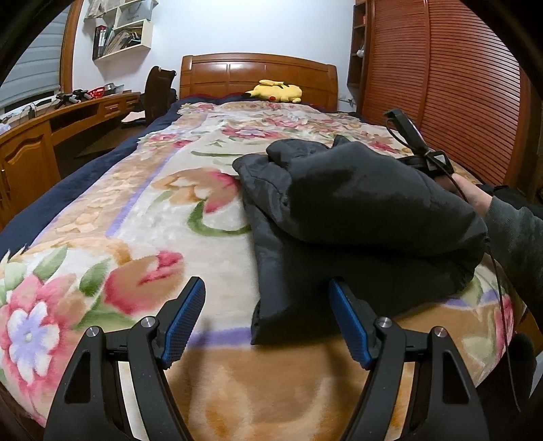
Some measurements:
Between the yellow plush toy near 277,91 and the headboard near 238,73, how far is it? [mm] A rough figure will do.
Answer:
~387 mm
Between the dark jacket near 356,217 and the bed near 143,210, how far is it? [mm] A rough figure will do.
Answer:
~255 mm
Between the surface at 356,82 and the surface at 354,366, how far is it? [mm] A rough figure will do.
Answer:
~2092 mm
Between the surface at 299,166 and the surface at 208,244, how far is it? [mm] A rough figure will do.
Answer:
~142 mm
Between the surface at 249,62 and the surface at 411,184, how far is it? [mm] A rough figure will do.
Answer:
~1851 mm
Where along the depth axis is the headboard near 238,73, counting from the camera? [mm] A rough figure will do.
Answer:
~1365 mm
